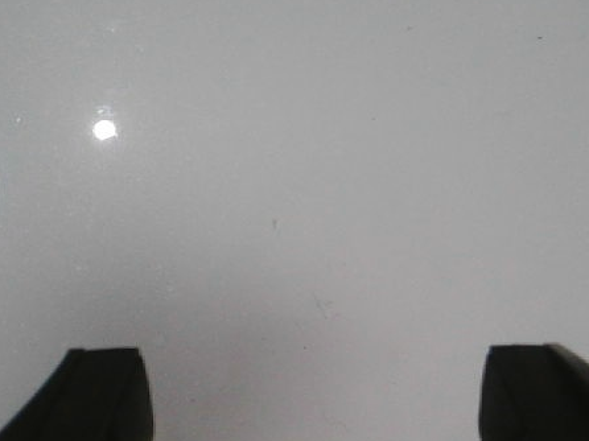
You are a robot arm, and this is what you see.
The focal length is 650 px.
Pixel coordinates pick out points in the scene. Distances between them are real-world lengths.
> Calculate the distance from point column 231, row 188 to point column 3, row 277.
approximately 149 millimetres
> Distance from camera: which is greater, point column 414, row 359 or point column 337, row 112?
point column 337, row 112
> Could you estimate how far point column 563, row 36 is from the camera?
approximately 490 millimetres
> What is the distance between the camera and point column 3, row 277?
approximately 397 millimetres
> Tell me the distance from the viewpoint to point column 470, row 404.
approximately 382 millimetres
